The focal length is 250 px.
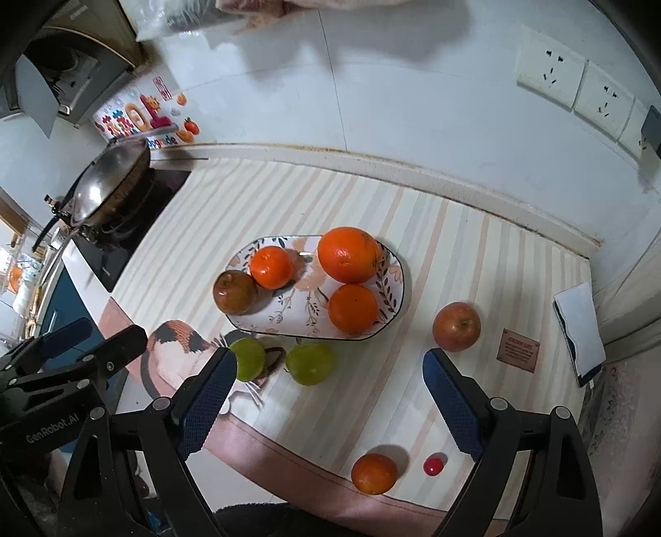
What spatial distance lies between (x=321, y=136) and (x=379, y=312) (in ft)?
1.127

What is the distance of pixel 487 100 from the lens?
0.745ft

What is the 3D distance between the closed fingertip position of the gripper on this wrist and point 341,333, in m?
0.196

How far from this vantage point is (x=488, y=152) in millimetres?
301

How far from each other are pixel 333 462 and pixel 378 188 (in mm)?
452

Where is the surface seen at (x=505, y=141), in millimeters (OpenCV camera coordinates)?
(260, -203, 265)

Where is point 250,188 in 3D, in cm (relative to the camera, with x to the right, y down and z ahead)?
(-17.0, -19.8, 50.9)

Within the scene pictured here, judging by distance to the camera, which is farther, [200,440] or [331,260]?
[331,260]

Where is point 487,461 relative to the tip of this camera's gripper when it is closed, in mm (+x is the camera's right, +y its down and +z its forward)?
(40, 11, -85)

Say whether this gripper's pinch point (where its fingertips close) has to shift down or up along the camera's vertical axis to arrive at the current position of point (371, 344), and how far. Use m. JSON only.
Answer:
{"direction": "down", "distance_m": 0.050}

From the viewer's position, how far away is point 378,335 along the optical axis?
33.6 cm

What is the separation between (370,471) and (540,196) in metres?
0.477

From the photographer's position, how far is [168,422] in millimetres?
61

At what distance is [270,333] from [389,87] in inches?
15.49

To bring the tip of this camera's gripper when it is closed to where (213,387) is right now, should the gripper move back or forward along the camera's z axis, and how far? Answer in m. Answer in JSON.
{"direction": "back", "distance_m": 0.043}

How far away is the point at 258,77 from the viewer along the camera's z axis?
338 millimetres

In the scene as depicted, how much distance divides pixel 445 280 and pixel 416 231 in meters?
0.097

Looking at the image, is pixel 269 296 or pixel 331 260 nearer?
pixel 331 260

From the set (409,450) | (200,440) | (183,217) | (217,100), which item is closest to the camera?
(200,440)

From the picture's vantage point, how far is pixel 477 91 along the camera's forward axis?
0.224 m

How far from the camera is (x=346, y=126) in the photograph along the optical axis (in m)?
0.388

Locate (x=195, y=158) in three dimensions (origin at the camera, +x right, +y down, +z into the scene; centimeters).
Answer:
(-40.2, -36.9, 62.8)

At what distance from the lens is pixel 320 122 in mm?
399

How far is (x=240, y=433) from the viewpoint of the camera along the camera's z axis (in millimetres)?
301

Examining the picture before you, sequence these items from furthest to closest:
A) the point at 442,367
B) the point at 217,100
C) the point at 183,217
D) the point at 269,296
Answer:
the point at 183,217
the point at 217,100
the point at 269,296
the point at 442,367

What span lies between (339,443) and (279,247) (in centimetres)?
28.3

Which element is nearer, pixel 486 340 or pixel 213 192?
pixel 486 340
